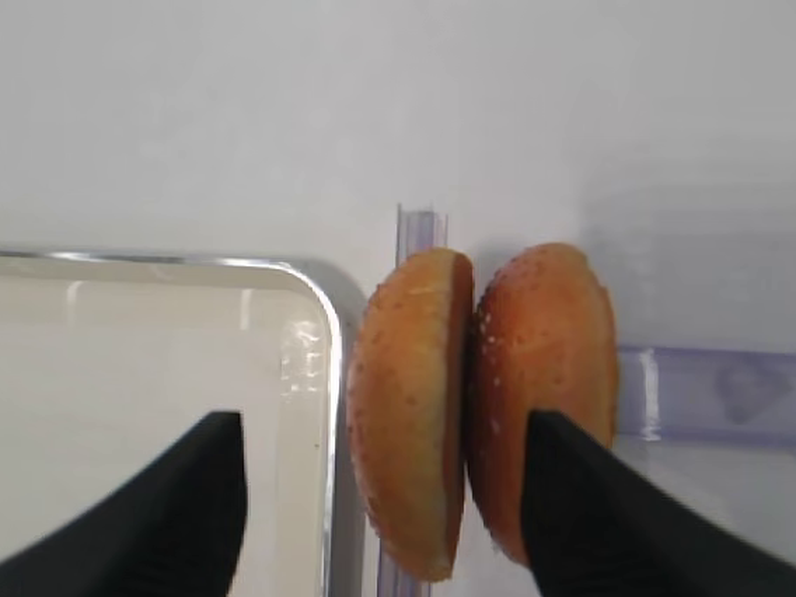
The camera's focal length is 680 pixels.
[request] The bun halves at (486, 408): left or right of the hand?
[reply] right
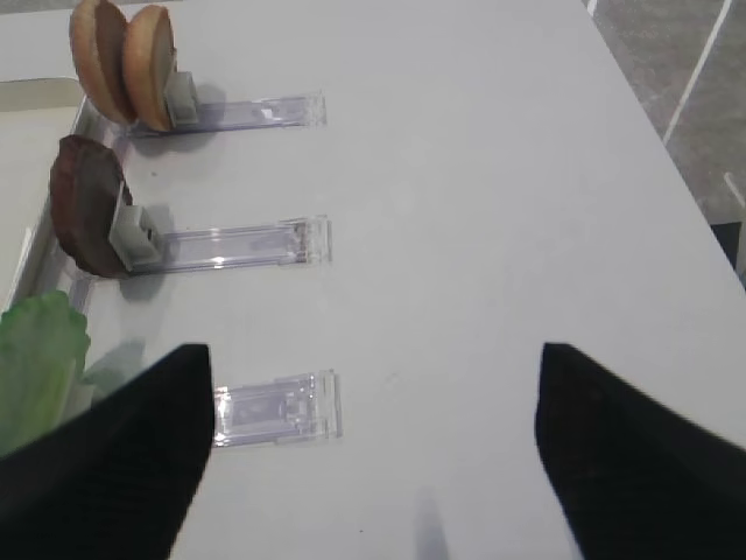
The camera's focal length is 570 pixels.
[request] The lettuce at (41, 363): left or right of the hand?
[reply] left
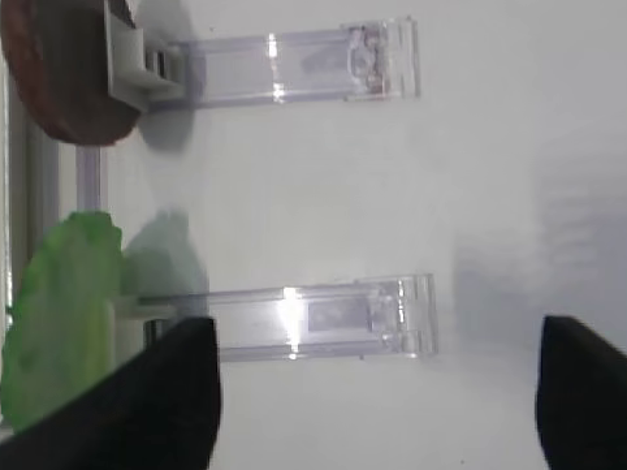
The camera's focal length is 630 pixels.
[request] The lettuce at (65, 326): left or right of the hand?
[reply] left
